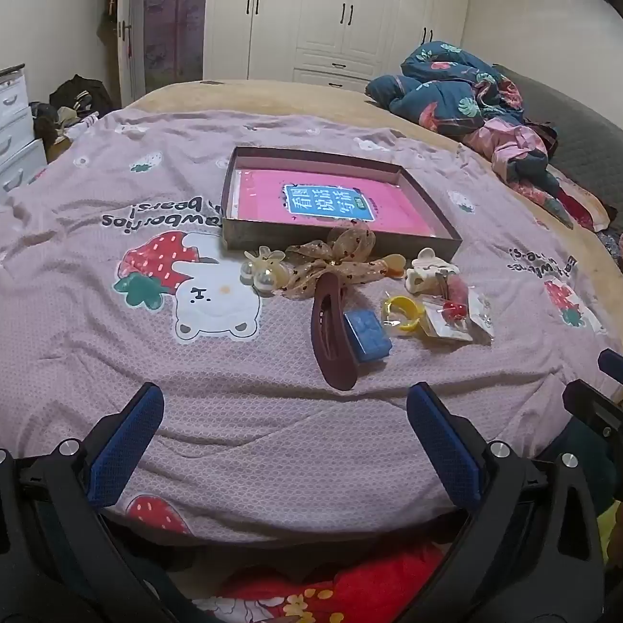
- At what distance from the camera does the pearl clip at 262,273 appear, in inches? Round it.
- About 11 in
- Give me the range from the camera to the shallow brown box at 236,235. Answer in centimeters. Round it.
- About 30 cm
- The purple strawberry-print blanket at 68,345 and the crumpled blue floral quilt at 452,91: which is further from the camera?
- The crumpled blue floral quilt
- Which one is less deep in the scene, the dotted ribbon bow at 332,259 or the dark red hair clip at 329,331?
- The dark red hair clip
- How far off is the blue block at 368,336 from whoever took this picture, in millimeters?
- About 230 mm
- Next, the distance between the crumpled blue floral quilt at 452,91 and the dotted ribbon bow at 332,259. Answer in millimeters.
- About 1244 mm
